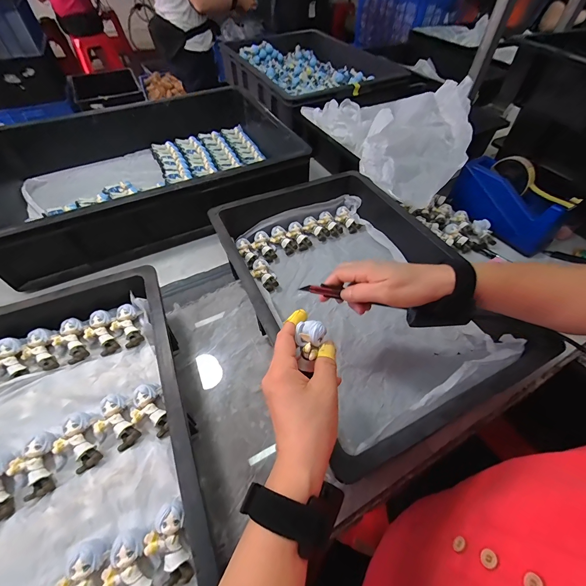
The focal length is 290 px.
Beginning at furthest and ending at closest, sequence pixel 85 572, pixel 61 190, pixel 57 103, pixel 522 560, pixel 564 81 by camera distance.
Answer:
pixel 57 103, pixel 61 190, pixel 564 81, pixel 85 572, pixel 522 560

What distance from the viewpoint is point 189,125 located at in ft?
2.57

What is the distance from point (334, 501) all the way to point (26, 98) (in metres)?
2.56

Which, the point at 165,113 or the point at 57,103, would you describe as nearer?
the point at 165,113

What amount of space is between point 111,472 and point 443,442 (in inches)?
15.31

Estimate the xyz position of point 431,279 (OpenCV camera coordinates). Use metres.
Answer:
(0.141, -0.014, 0.299)

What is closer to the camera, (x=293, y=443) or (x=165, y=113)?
(x=293, y=443)

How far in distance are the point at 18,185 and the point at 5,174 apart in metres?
0.03

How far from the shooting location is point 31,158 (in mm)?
712

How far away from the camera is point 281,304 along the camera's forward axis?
0.50 meters

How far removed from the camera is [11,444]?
33.1 centimetres

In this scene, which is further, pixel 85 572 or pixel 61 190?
pixel 61 190

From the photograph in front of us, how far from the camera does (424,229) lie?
0.47m

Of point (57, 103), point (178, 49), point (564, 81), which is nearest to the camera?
point (564, 81)

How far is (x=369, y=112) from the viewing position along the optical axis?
2.606 feet

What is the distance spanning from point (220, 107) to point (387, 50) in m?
0.68

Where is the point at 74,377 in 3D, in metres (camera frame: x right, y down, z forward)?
(-0.284, 0.109, 0.381)

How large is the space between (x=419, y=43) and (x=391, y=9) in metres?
1.20

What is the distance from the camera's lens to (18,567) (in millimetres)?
271

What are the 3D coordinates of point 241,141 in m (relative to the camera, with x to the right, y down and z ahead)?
(-0.140, -0.410, 0.796)

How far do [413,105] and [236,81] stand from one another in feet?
2.12

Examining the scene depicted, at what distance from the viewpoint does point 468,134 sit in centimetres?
54.6

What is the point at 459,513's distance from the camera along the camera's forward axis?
26.9 centimetres
